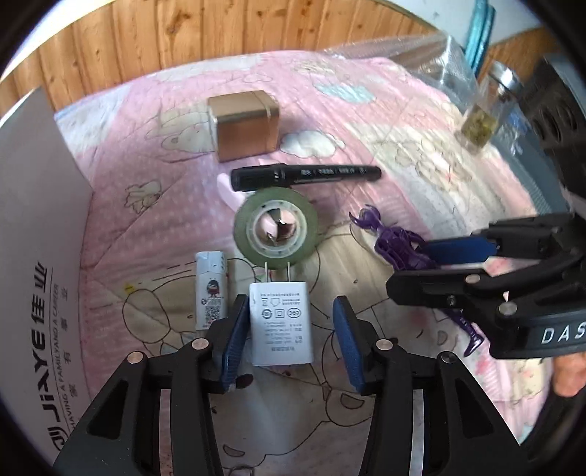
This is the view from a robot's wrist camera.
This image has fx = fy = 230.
Input: So how far away from us is point 428,79 in this picture? Report lengths in cm. Reply in plain English.
Output: Estimated at 50.5 centimeters.
Input: What distance separates point 177,219 from the camera? Report lengths in cm. Reply in plain English.
Output: Somewhere near 14.6 centimeters.
Input: camera to point 252,379 distance pls
Report lengths in cm. Reply in plain English.
Output: Somewhere near 10.4 centimeters.
Input: Guess how far point 345,241 is from the lens. Report lengths in cm. Reply in plain English.
Output: The depth is 15.3 centimeters.
Input: If I drew a straight line from point 243,360 to point 160,124, how long would it be? Report lengths in cm. Reply in plain English.
Output: I get 25.4 centimeters.
Input: How far away does point 301,401 sit from the point where this was shot? Report lengths in cm. Reply in plain English.
Output: Depth: 10.0 centimeters.
